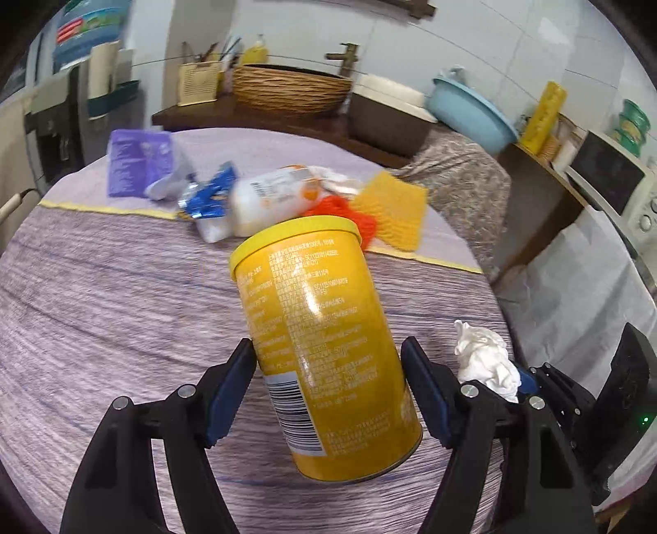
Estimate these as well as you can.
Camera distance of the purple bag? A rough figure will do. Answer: 9 inches
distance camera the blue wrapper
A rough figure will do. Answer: 8 inches
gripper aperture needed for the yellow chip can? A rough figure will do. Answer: 2 inches
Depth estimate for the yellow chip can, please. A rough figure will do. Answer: 4 inches
